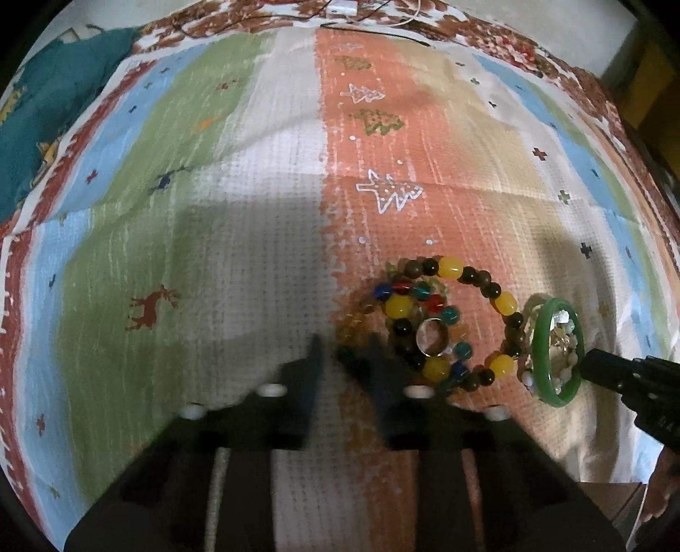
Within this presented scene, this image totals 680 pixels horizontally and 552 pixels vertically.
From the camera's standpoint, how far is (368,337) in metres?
0.120

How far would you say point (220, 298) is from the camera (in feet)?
0.391

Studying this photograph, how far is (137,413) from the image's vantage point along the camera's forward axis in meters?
0.089

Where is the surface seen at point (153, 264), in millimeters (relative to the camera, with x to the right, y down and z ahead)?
(-109, -9, 120)

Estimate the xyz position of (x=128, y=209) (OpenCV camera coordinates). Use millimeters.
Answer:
(-150, -49, 130)

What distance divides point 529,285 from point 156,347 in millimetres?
223

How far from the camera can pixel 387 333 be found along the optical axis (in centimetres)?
12.3

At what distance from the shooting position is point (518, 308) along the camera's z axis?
13.5cm

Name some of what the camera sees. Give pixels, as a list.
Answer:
- silver ring (432, 338)
- bangle (540, 340)

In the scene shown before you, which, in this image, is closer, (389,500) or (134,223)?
(389,500)

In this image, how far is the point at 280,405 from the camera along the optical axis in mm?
67

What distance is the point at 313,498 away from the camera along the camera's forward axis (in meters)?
0.086

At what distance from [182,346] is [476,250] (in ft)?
0.566

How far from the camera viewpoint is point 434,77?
245mm

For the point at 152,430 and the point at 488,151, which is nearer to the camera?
the point at 152,430

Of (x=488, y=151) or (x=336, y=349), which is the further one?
(x=488, y=151)

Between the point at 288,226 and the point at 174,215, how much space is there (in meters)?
0.072

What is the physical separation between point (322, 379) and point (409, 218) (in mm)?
102
